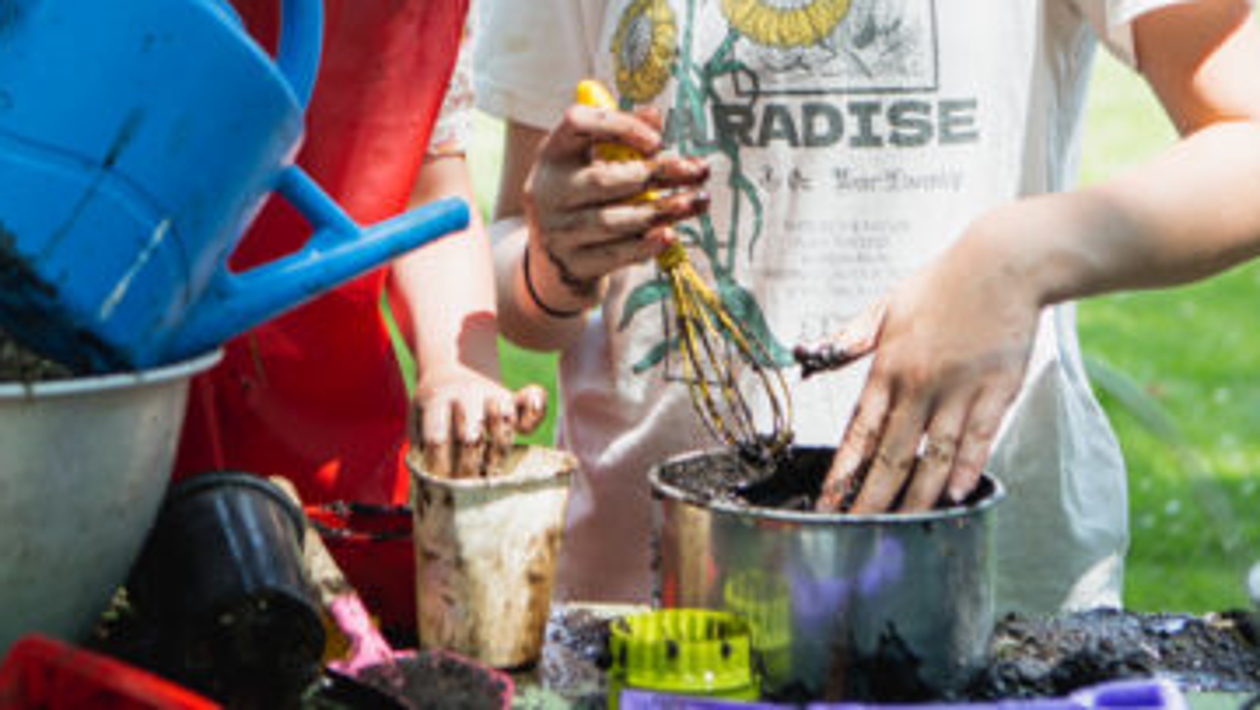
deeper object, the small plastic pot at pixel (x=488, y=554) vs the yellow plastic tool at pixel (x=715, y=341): The yellow plastic tool.
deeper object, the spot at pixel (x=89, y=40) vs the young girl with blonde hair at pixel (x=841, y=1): The young girl with blonde hair at pixel (x=841, y=1).
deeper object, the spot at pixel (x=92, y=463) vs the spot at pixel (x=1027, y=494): The spot at pixel (x=1027, y=494).
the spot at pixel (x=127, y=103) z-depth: 1.25 meters.
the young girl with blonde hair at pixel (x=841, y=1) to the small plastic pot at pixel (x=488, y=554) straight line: 0.51 meters.
